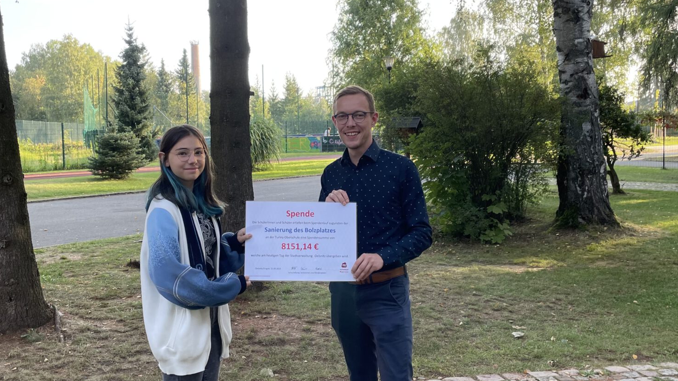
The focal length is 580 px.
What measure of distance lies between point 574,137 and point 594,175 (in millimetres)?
712

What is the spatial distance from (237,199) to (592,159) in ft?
21.1

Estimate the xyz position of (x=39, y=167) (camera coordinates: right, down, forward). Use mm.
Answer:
(-15317, -1189, 28843)

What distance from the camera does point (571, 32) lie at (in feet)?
31.3

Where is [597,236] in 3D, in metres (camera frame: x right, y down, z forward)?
(4.08, 0.72, 9.43)

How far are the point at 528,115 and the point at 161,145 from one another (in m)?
7.73

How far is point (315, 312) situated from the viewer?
5.83 metres

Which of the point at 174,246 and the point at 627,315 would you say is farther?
the point at 627,315

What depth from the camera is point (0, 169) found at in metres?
4.70

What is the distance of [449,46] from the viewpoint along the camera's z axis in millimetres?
49225

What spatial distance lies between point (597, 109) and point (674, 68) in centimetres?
811

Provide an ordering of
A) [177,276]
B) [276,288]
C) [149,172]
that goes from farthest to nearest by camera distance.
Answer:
[149,172], [276,288], [177,276]

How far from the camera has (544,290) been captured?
6.75 meters

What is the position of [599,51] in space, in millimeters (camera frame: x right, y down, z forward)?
(4449, -2381, 10087)

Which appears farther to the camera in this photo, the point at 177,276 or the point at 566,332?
the point at 566,332

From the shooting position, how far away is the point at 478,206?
9.77 meters

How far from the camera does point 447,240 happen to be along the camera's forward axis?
32.0 ft

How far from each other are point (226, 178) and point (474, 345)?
9.31 ft

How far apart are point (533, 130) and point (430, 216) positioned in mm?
2147

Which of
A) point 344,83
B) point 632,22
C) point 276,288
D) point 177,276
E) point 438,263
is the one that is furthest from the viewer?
point 344,83

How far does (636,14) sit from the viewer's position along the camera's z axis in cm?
2031

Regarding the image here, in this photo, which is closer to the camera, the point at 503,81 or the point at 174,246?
the point at 174,246

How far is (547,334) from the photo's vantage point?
17.3 feet
